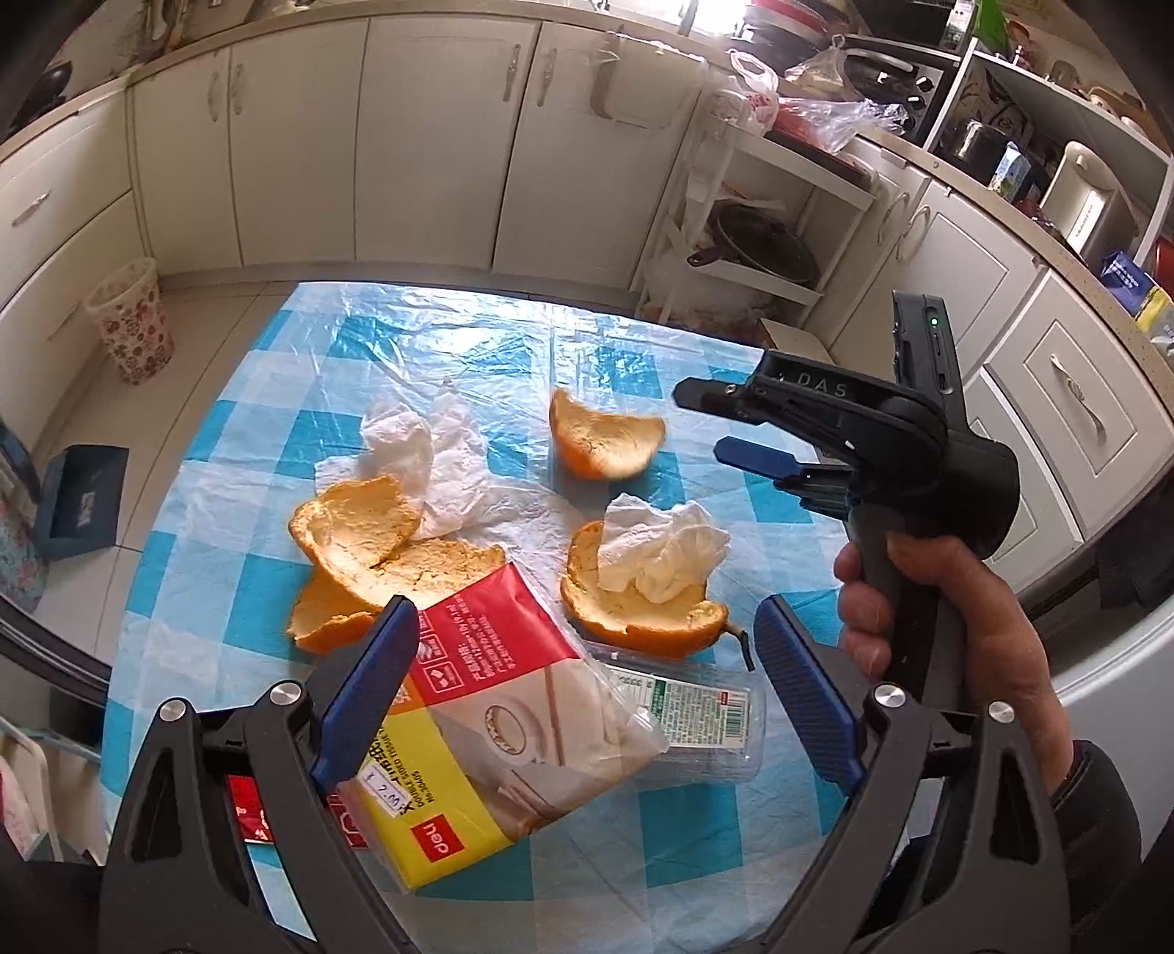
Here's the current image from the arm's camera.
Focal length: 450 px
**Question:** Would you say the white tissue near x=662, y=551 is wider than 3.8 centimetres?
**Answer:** Yes.

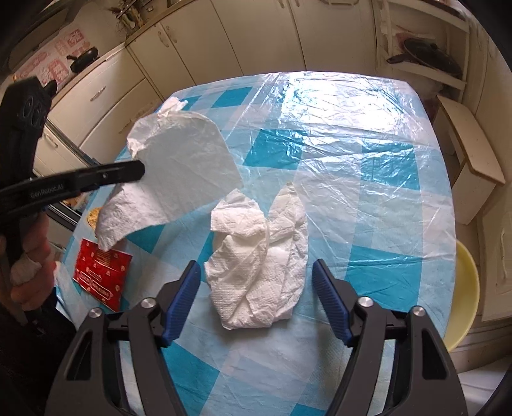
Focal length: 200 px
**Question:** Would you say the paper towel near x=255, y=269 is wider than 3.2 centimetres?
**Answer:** Yes.

